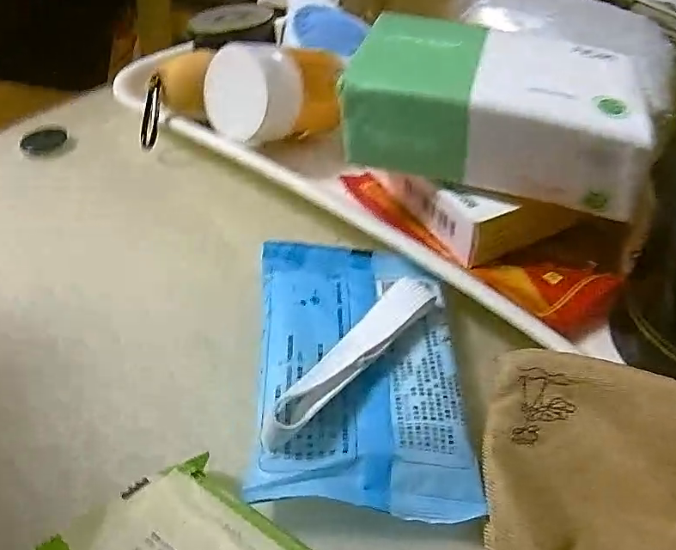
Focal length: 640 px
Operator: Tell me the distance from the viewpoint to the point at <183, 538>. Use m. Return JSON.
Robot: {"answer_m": 0.166}
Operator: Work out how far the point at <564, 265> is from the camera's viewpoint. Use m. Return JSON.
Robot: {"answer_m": 0.296}
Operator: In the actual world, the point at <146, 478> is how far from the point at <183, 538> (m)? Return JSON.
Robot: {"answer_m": 0.038}
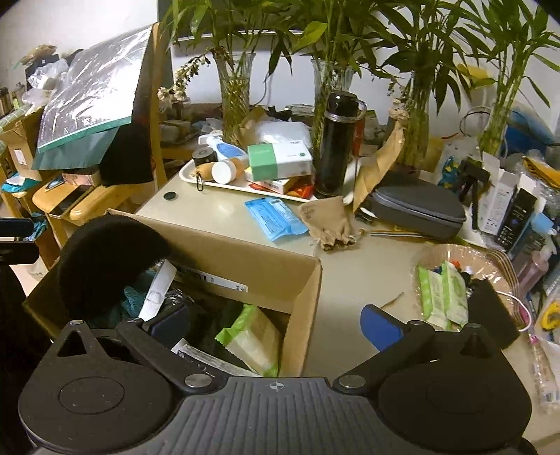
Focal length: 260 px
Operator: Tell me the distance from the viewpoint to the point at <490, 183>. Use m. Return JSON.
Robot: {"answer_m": 0.457}
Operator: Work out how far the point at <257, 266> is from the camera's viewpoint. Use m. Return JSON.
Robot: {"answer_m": 0.257}
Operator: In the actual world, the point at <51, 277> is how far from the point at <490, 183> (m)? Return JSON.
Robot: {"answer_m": 0.804}
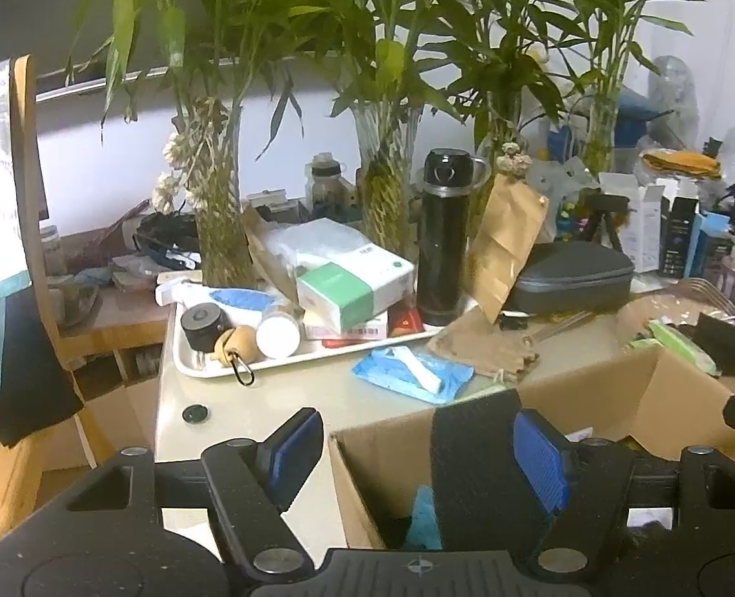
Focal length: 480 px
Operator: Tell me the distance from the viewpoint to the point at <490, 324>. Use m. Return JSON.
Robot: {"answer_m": 0.648}
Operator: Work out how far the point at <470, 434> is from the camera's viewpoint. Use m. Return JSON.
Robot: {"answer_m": 0.207}
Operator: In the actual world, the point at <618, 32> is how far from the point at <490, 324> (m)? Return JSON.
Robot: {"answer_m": 0.628}
